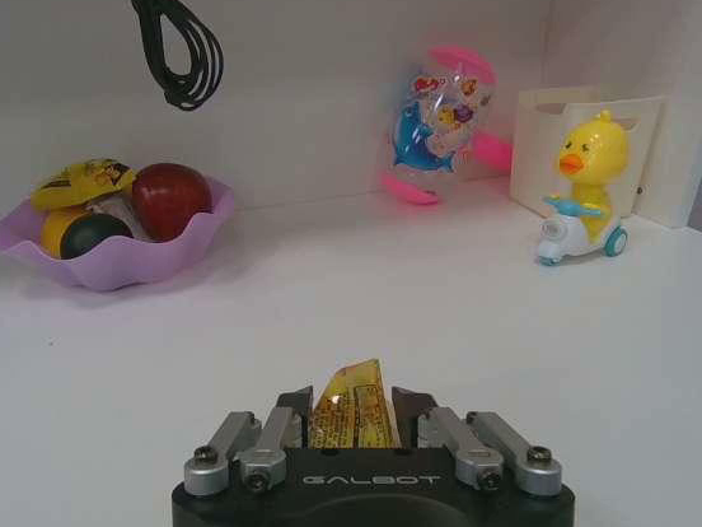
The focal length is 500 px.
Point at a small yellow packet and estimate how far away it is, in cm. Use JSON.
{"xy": [79, 183], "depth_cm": 46.1}
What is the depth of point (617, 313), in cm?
36.4
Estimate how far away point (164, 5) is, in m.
0.300
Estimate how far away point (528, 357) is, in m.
0.325
